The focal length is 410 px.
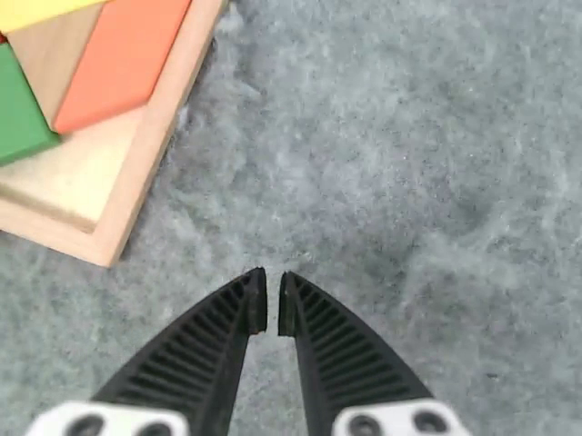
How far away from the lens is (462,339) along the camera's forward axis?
17.1 cm

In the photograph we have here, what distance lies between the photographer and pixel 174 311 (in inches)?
6.32

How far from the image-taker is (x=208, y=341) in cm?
9.8

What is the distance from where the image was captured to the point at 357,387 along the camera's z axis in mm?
84

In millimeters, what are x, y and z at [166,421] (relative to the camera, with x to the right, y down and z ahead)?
(-23, 35, 70)

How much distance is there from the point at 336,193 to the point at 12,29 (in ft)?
0.43

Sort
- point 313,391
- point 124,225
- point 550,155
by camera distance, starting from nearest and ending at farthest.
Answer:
point 313,391 → point 124,225 → point 550,155

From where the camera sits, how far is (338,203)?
16.5cm

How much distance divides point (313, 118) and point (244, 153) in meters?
0.03

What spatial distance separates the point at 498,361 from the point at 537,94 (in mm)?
114

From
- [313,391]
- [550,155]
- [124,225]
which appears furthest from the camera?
[550,155]

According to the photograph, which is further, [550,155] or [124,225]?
[550,155]

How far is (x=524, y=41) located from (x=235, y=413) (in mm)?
192

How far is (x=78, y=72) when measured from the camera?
0.481 ft

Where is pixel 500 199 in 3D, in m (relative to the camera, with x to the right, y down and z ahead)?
(0.084, -0.008, 0.171)

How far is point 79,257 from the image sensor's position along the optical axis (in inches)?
5.89

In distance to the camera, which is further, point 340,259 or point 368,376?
point 340,259

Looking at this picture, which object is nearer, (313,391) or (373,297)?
(313,391)

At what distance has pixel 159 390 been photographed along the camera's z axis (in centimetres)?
8.2

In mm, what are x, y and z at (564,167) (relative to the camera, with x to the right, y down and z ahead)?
(112, -22, 174)

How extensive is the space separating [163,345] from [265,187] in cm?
8.2

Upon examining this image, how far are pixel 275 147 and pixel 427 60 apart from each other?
72 millimetres

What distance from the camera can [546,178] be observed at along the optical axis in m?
0.17
